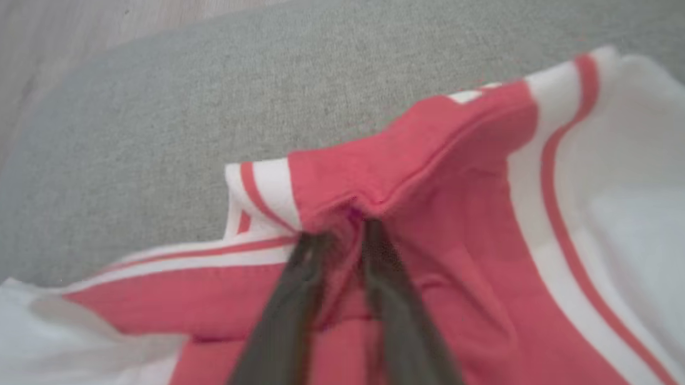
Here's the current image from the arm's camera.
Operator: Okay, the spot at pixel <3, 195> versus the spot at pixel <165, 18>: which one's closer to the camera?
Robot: The spot at pixel <3, 195>
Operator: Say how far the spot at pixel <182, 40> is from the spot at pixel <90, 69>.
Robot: About 63 mm
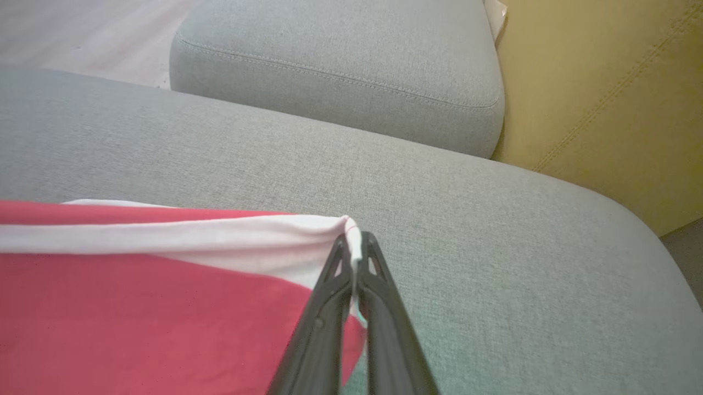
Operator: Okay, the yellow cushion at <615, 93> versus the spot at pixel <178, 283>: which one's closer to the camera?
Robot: The spot at pixel <178, 283>
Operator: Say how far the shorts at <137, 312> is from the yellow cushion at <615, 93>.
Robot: About 479 mm
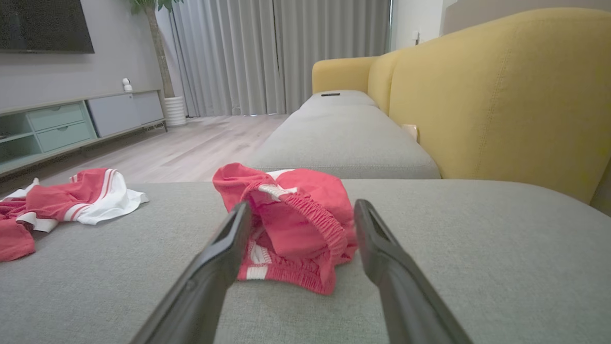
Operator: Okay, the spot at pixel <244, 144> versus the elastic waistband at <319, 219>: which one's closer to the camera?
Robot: The elastic waistband at <319, 219>
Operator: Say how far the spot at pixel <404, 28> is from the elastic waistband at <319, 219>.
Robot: About 2968 mm
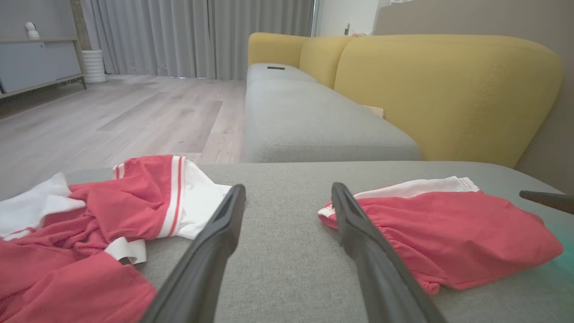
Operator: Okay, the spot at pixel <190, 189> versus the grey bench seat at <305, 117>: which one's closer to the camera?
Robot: The spot at pixel <190, 189>
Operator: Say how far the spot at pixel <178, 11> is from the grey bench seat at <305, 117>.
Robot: About 3445 mm
